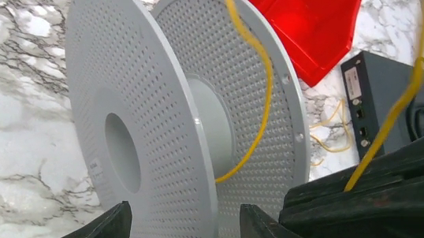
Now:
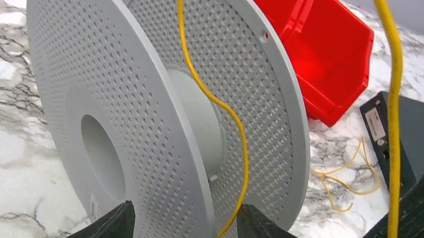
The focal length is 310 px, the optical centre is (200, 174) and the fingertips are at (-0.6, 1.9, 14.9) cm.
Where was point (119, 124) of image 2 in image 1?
[142, 127]
